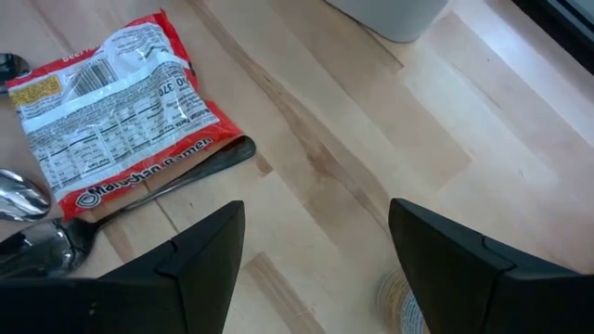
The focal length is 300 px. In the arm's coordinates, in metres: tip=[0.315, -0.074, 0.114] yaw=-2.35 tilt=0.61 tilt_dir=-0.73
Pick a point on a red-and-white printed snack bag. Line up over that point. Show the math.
Red-and-white printed snack bag: pixel (118, 117)
Going straight down, the gripper lands at: (315, 230)
Gap right in the picture ≈ -0.141 m
Gap up in the picture ≈ 0.077 m
Picture right, in the arm's axes = (cos(yaw), sin(yaw)) = (cos(-2.35), sin(-2.35)) = (-0.703, -0.711)
Picture up, in the arm's axes = (-sin(yaw), cos(yaw)) = (0.711, -0.703)
Move = gap right * picture right + gap up * picture up = -0.141 * (-0.703, -0.711) + 0.077 * (0.711, -0.703) = (0.154, 0.046) m
New position = tip + move = (0.315, -0.074) + (0.154, 0.046) = (0.469, -0.028) m
Length of the move = sqrt(0.154^2 + 0.046^2) = 0.161 m
Lined up before the move (within 0.02 m)? 0.161 >= 0.02, so no
